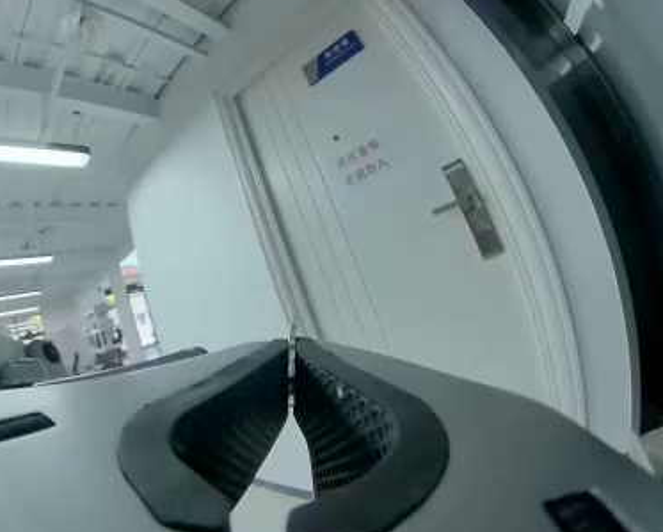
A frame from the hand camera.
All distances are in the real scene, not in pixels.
The vector from point <240, 168> to point <418, 50> has a length of 91.4cm.
From where the picture was taken, point <107, 2> is about 67.2cm away.
Looking through the camera, point <310, 128> is about 103.4cm away.
The straight-line distance between point <319, 381> and point <107, 2> is 188.6cm.
Of point <319, 381> and point <240, 168>, the one nearer the lens is point <319, 381>.
